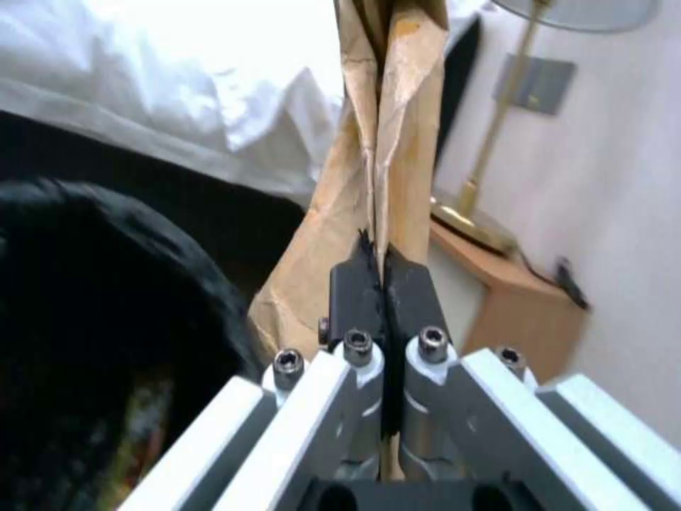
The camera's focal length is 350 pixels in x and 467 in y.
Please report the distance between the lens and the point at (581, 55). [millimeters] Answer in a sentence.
From the viewpoint of this photo, the point at (581, 55) is 786mm away.
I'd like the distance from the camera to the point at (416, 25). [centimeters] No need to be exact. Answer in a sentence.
Along the camera's viewing axis, the point at (416, 25) is 16cm out.
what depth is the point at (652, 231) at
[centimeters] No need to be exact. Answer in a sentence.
In camera coordinates, the point at (652, 231) has a depth of 63cm.
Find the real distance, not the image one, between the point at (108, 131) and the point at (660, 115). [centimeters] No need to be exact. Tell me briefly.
Straight-line distance, the point at (108, 131) to the point at (660, 115): 100cm.
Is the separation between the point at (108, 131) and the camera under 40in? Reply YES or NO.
YES
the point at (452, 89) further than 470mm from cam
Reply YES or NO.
YES
